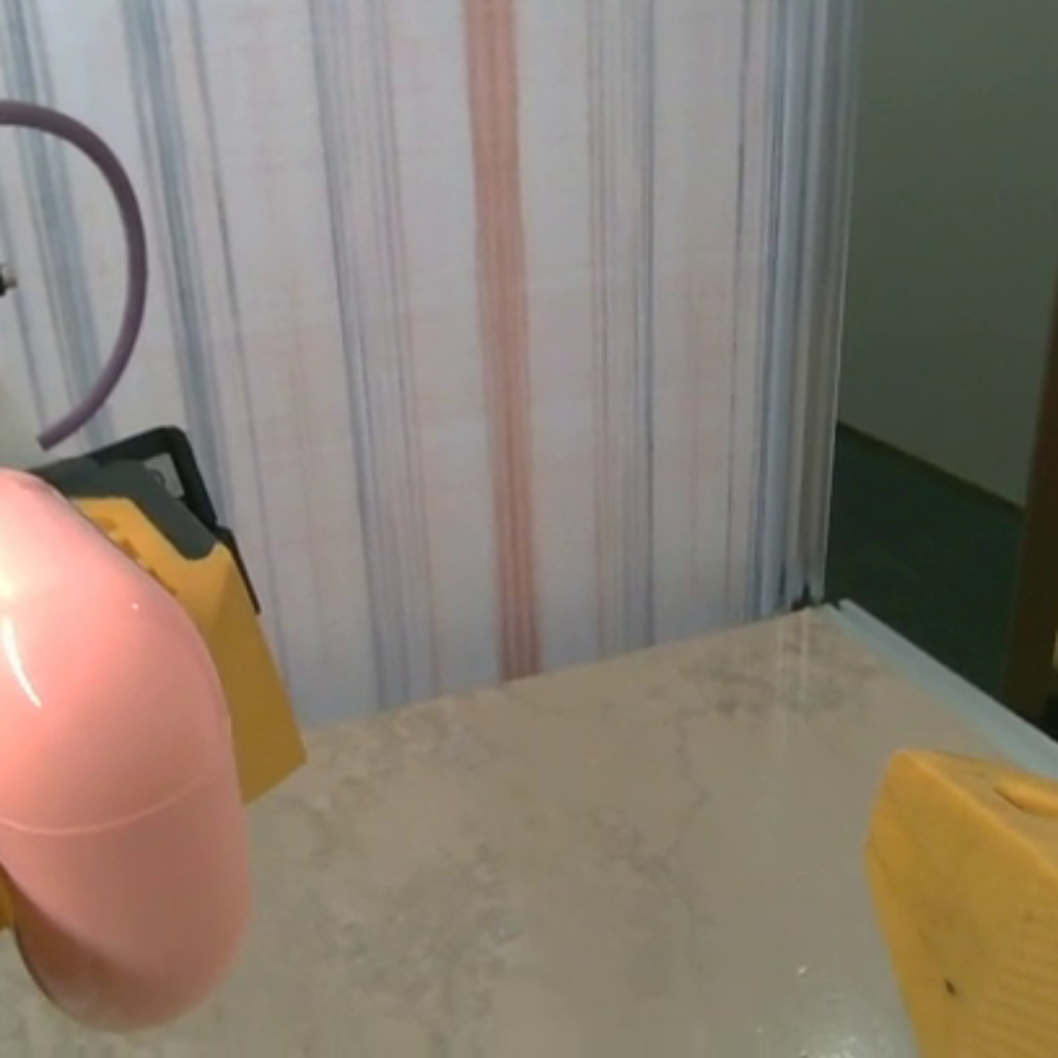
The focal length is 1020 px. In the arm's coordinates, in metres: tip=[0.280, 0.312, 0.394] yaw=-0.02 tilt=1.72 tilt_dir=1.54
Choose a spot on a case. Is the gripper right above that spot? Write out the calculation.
Case: pixel (81, 776)
Where the gripper would land: below the picture
Offset right in the picture: about -0.026 m
Offset up in the picture: about -0.011 m (measured parallel to the ground, though from here the point appears above the landing spot)
Picture right, in the arm's axes = (cos(yaw), sin(yaw)) = (cos(-0.02), sin(-0.02)) = (1.000, -0.020)
Picture up, in the arm's axes = (-sin(yaw), cos(yaw)) = (0.020, 1.000)
Move = offset right * picture right + offset up * picture up = -0.026 * (1.000, -0.020) + (-0.011) * (0.020, 1.000) = (-0.026, -0.010) m
Goal = tip + move = (0.280, 0.312) + (-0.026, -0.010) = (0.254, 0.302) m
Length of the move = sqrt((-0.026)^2 + (-0.010)^2) = 0.028 m
Lined up (within 0.02 m)? 0.028 >= 0.02, so no
